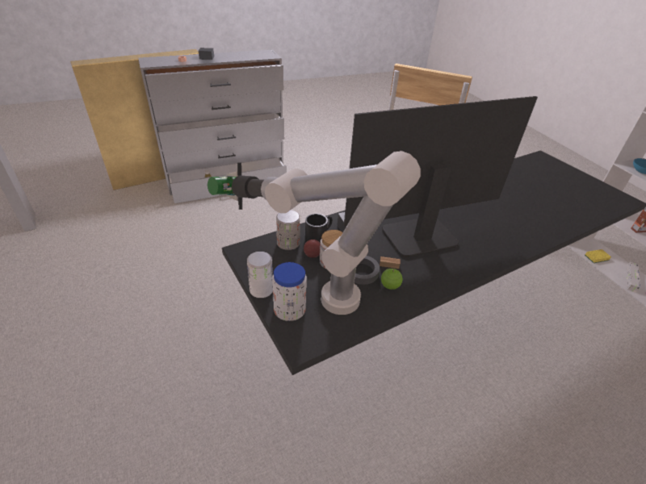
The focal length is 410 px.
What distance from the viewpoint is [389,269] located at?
117.2 centimetres

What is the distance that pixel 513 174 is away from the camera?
5.715ft

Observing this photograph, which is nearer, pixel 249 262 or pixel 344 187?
pixel 344 187

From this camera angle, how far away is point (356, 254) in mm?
987

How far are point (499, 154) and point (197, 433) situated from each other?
1420 millimetres

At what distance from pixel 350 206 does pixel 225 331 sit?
0.987 meters

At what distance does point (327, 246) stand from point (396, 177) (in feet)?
1.474

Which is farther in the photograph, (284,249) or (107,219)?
(107,219)

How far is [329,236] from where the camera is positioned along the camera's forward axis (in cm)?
120.0

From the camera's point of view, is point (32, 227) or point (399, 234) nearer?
point (399, 234)

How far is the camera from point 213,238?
235.6 centimetres

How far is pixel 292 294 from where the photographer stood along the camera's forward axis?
1011 millimetres

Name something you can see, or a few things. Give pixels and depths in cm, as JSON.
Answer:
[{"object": "jar", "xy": [289, 291], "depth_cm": 100.4}, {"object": "block", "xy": [389, 262], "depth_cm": 124.7}, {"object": "monitor", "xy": [446, 158], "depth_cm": 119.9}, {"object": "can", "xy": [260, 274], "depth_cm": 107.7}]

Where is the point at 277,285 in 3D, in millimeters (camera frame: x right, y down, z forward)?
(-113, 107, 1010)

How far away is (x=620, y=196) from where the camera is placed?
1643 millimetres

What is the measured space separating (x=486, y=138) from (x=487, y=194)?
22.2cm

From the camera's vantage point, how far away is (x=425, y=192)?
1.248 metres

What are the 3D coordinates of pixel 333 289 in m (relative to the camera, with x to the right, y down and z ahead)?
(0.027, 0.128, 1.089)
